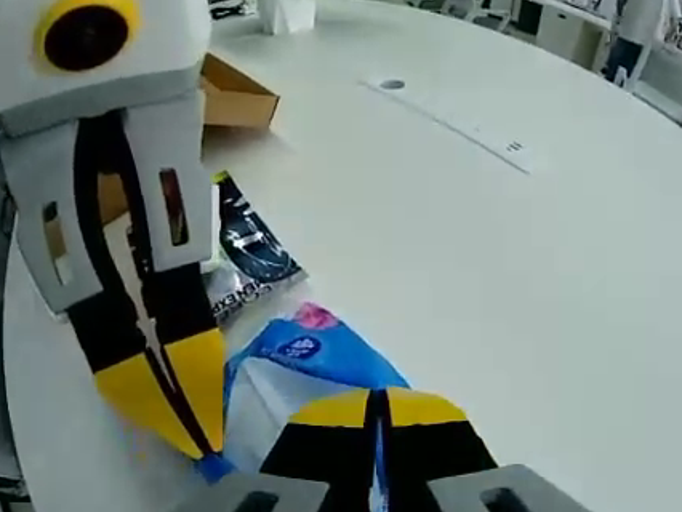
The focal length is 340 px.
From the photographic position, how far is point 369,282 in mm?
242

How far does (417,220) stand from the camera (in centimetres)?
27.7

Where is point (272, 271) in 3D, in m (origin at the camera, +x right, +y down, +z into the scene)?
(-0.051, 0.011, 0.248)

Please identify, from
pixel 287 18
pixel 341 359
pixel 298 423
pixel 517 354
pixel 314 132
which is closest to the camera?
pixel 298 423

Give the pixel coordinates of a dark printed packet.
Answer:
(248,247)

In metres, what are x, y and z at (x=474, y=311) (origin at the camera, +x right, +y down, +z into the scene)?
(0.092, 0.039, 0.220)

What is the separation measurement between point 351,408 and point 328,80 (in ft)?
1.63

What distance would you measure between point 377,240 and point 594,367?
196 millimetres

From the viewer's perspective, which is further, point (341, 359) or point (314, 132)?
point (314, 132)

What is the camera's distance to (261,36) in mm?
708

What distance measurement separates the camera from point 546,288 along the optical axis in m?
0.23

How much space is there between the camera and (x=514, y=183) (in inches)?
11.97

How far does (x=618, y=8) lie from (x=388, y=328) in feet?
9.17

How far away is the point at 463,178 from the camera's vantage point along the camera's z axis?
31.1 centimetres

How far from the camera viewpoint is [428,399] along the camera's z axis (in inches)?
3.73

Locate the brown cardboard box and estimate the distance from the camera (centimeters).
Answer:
[231, 96], 29.8 centimeters

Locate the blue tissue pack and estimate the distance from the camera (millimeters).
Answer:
(295, 359), 149 millimeters

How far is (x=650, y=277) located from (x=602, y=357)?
12.0 cm

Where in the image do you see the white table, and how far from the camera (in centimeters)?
[537, 263], 24.1 centimeters

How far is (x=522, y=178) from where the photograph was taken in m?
0.31

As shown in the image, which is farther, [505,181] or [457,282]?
[505,181]
